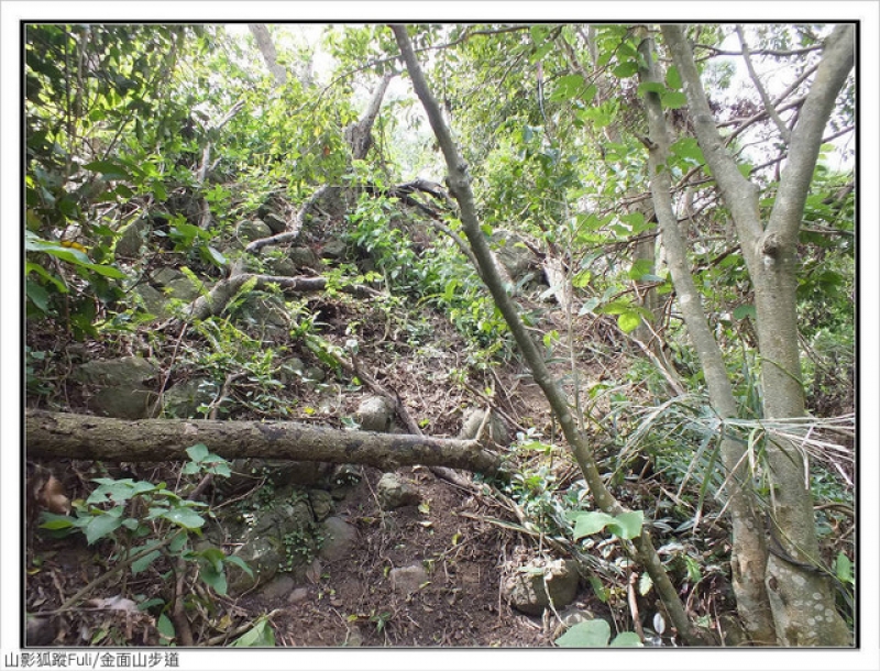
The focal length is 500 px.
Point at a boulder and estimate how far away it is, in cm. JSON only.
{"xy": [120, 386], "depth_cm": 260.8}
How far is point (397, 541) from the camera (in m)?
2.749
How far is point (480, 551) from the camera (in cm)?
277.5
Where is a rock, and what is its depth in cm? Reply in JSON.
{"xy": [272, 540], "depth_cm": 245.4}
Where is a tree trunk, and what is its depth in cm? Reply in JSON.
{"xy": [528, 342], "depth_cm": 208.6}
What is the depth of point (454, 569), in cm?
267.6
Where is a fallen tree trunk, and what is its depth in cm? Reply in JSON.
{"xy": [240, 443], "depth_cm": 228.0}
